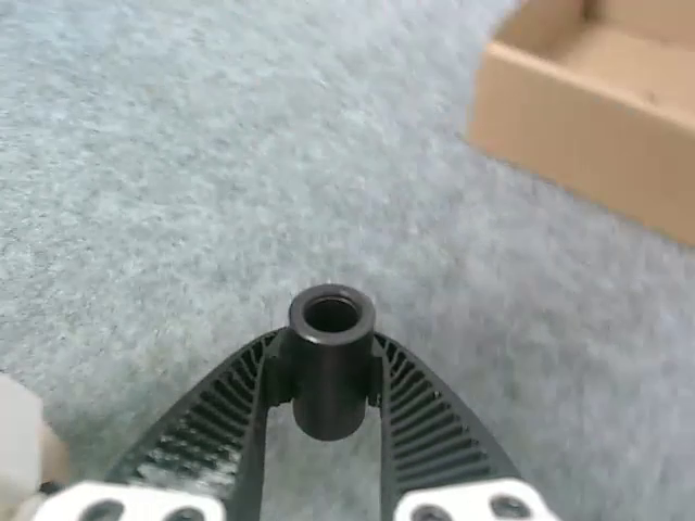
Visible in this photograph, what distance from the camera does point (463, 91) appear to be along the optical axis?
350mm

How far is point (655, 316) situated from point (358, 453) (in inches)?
6.39

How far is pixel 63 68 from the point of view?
377 millimetres

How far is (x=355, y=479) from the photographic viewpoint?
206mm

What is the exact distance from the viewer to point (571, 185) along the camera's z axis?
290 mm

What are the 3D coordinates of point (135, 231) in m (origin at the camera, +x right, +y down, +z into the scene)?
(-0.128, -0.017, 0.283)

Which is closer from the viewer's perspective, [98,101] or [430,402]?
[430,402]

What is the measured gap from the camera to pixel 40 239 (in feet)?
0.923

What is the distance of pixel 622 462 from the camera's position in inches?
8.19

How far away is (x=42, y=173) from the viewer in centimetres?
31.3

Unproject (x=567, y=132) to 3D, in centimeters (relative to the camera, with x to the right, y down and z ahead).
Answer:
(11.4, -7.0, 26.8)

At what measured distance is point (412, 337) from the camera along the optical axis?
243mm

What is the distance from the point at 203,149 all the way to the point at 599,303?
0.833 ft

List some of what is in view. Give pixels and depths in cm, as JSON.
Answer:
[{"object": "sleeve", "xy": [329, 358], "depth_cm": 11.0}, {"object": "box", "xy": [586, 119], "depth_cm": 25.6}]

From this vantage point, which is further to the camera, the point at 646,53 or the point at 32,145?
the point at 646,53

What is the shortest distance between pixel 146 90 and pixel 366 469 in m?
0.305

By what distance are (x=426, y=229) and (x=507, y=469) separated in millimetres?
205

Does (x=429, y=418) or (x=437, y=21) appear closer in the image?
(x=429, y=418)
